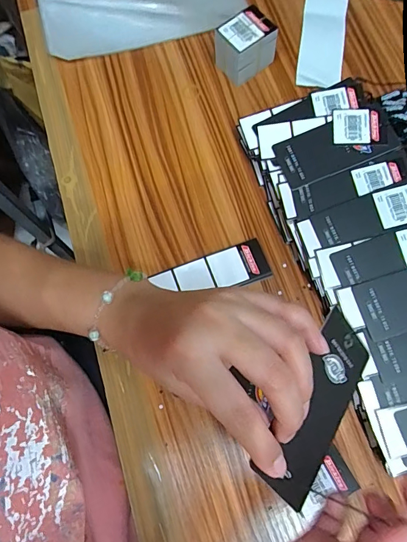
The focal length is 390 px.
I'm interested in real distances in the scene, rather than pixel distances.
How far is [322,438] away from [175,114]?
0.344m

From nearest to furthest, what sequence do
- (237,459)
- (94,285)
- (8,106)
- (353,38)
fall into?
(94,285) → (237,459) → (353,38) → (8,106)

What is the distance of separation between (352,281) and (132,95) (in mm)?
301

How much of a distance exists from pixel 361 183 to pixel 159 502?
32.6cm

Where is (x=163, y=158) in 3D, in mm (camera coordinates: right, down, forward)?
(-41, -116, 405)

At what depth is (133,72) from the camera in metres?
0.435

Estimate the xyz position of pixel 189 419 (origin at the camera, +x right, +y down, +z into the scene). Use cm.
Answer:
(-1.2, 12.7, 33.0)

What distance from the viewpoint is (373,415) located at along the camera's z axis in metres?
0.309

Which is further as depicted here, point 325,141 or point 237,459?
point 325,141

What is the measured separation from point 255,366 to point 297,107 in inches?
11.51

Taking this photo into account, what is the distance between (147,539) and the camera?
30.9 cm

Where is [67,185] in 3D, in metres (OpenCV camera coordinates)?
(-0.138, -0.086, 0.395)

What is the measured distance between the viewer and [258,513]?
1.029 ft

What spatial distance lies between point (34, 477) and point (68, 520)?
36 millimetres

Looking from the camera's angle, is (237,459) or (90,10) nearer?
(237,459)

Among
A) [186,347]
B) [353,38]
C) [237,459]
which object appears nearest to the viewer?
[186,347]

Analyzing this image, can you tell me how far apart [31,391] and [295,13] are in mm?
487

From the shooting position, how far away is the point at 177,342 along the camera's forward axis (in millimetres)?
182

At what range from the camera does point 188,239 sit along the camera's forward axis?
0.380 metres

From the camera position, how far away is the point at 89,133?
41.3cm

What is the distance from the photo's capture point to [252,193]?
0.394m

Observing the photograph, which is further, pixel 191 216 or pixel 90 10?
pixel 90 10

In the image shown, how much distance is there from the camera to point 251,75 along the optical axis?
1.390 feet
